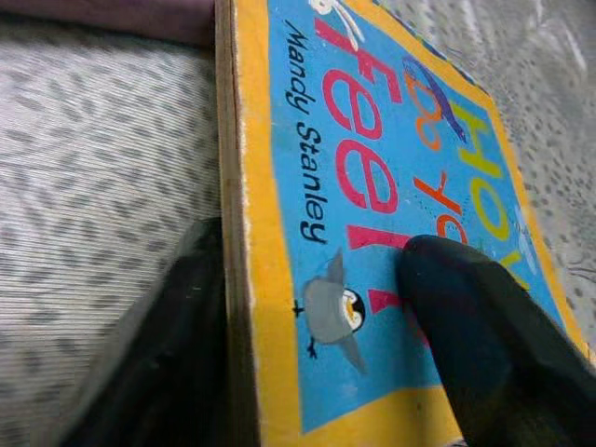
Give the depth of the spot at 158,169 relative to the camera.
a) 6cm
b) 10cm
c) 3cm
d) 17cm
b)
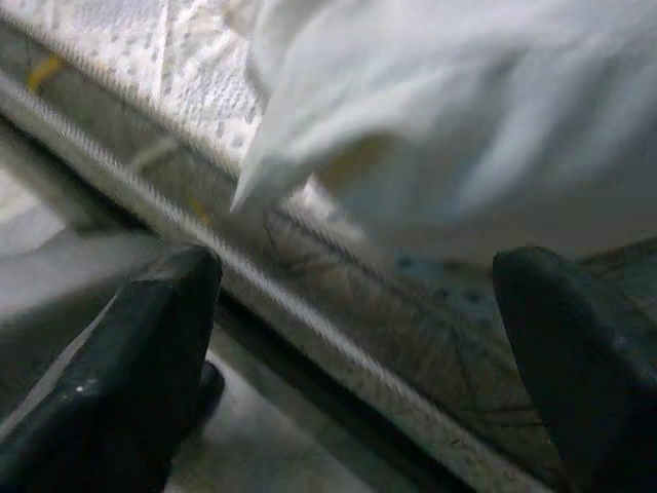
Give the depth of the spot at 498,279 relative to the camera.
a) 10cm
b) 42cm
c) 20cm
a)
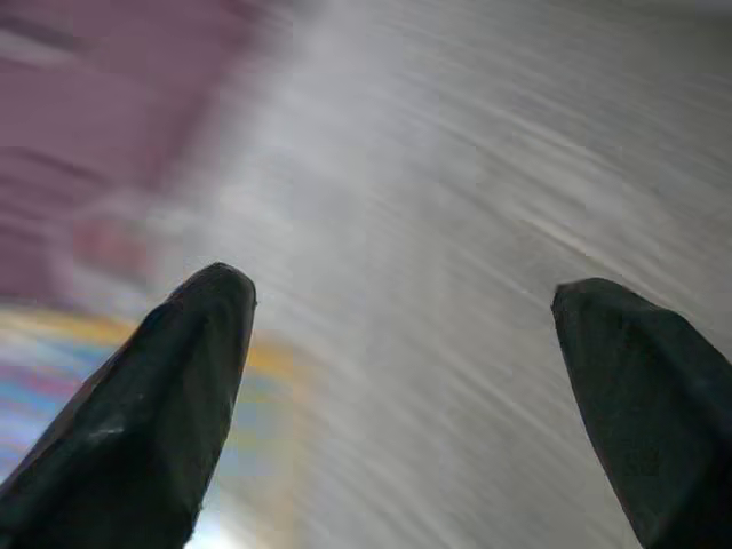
Give the depth of the spot at 668,437 relative to the camera.
a) 14cm
b) 7cm
b)
